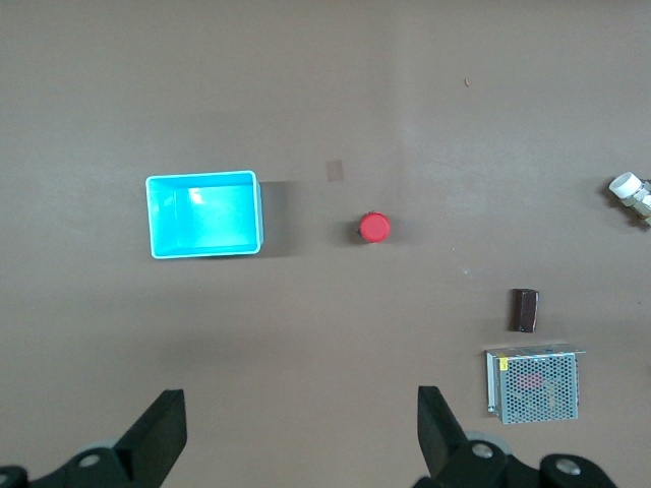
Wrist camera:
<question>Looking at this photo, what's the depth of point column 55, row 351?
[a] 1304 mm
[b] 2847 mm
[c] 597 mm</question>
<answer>c</answer>
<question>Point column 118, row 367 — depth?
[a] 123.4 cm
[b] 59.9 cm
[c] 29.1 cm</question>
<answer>b</answer>
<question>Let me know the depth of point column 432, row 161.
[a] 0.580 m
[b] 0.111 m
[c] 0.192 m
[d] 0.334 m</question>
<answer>a</answer>
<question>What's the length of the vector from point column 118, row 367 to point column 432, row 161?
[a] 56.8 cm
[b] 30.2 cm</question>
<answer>a</answer>
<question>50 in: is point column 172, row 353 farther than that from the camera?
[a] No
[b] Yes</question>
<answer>a</answer>
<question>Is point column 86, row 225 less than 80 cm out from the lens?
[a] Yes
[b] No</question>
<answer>a</answer>
